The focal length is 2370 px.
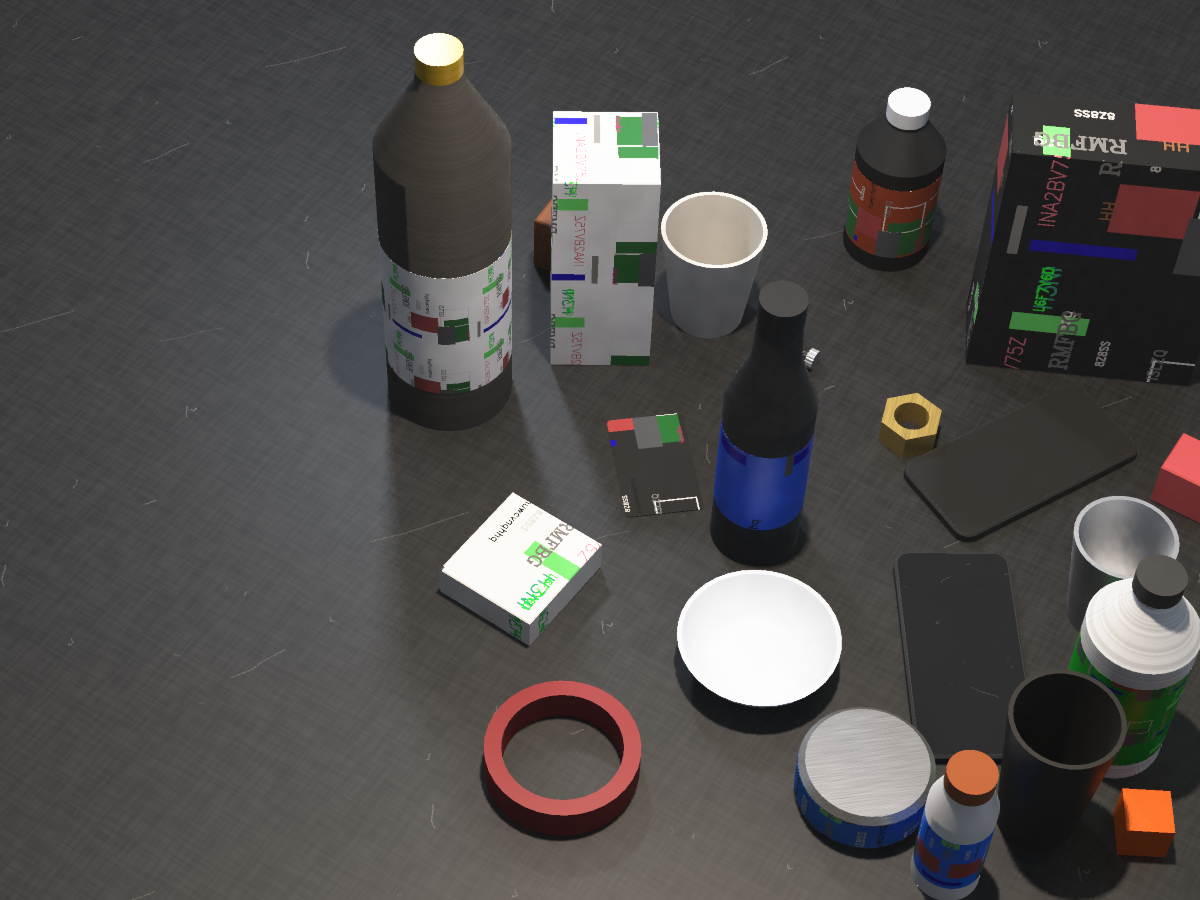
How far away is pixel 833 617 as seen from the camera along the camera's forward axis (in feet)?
5.018

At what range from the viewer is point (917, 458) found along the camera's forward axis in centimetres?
164.1

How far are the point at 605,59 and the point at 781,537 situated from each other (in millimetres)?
511

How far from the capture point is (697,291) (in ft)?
5.481

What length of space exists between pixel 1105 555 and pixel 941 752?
18.4cm

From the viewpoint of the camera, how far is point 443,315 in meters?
1.563

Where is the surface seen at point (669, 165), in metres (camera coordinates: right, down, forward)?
(0.054, -0.219, 1.829)

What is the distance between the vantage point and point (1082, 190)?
1564 millimetres

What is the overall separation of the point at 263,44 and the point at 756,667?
701 millimetres

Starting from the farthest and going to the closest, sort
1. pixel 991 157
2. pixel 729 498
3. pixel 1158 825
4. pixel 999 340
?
1. pixel 991 157
2. pixel 999 340
3. pixel 729 498
4. pixel 1158 825

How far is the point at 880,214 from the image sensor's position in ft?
5.645

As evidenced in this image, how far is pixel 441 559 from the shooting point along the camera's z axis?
158.6cm

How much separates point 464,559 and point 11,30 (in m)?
0.662

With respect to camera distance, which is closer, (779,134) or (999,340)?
(999,340)

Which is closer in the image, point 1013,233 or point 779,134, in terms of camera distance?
point 1013,233

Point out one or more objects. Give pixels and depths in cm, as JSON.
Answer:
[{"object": "cup", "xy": [1061, 734], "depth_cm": 144.3}]

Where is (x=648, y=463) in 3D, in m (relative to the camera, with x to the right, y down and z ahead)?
(0.034, 0.009, 1.641)

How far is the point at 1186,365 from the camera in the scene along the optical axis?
1683 mm
